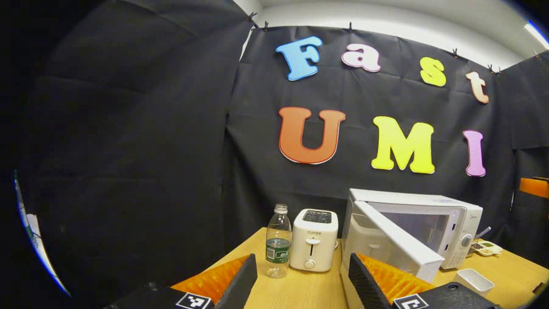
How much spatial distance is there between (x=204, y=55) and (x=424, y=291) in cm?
100.4

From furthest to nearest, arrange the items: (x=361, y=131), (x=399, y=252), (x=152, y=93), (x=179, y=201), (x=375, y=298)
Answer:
(x=361, y=131) > (x=179, y=201) > (x=152, y=93) > (x=399, y=252) > (x=375, y=298)

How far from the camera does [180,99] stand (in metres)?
0.688

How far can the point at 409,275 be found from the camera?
0.080 meters

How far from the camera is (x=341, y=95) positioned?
2.870 ft

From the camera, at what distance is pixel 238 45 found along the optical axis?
90.0 cm

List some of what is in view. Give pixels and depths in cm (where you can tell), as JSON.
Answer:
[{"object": "water bottle", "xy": [277, 241]}, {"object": "white microwave", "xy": [445, 217], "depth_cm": 35.0}, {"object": "white toaster", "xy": [314, 240], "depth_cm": 41.4}, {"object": "condiment dish", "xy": [484, 247]}]

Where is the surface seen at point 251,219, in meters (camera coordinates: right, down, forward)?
(-0.118, 0.351, 0.879)

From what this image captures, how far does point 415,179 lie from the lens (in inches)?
28.66

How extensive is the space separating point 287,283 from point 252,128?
2.422 ft

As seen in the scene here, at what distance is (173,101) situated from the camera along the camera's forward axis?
0.664 m

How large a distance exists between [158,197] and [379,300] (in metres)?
0.752

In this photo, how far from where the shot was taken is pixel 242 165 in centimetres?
90.2

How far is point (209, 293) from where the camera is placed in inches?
3.08

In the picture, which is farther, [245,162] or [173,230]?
[245,162]

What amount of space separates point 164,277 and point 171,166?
20.96 inches

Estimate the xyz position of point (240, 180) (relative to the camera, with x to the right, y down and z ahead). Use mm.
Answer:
(-161, 134, 895)

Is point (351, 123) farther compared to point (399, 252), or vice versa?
point (351, 123)
